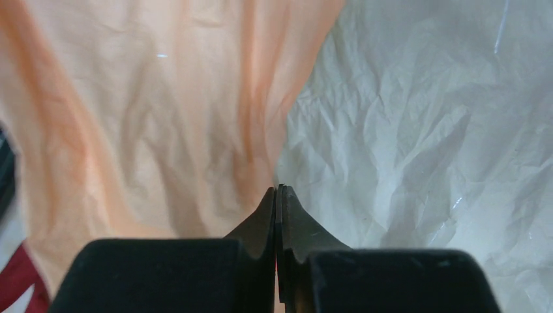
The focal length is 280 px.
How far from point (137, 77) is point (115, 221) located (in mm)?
82

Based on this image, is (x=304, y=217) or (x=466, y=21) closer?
(x=304, y=217)

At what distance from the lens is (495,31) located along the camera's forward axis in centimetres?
13.6

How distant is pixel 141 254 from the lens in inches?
1.29

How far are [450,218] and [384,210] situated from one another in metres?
0.034

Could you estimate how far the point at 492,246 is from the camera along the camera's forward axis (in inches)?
5.71

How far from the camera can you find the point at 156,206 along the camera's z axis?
152 mm

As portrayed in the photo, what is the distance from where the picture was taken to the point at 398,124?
151 millimetres

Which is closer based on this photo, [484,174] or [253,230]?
[253,230]

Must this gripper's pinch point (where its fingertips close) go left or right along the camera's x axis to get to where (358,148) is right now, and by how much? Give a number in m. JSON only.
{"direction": "right", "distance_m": 0.044}

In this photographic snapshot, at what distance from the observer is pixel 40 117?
13.2cm

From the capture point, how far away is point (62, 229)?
14.6 centimetres

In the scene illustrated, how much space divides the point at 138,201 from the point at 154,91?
6.0 centimetres

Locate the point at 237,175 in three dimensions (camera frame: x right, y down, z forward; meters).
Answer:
(-0.024, 0.011, 0.156)

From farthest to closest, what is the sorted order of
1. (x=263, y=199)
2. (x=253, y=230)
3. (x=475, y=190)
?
(x=475, y=190) > (x=263, y=199) > (x=253, y=230)

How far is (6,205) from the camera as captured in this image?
0.638 ft

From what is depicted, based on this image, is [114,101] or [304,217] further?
[114,101]

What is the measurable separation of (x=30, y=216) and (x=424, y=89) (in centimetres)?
20.4

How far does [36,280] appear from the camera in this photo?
0.681ft

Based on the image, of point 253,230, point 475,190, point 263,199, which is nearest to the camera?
point 253,230

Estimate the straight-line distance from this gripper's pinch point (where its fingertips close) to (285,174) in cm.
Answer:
1.8

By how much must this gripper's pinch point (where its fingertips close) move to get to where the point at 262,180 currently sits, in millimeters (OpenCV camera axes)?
(-11, -6, 9)

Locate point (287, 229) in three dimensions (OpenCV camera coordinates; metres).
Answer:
(0.002, 0.023, 0.090)

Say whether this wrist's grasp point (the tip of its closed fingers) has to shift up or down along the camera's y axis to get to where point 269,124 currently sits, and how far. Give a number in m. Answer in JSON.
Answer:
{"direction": "up", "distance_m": 0.037}

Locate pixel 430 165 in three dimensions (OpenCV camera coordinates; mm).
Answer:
(81, 5, 153)

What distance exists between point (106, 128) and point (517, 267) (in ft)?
0.730

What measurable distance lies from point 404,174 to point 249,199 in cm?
8.8
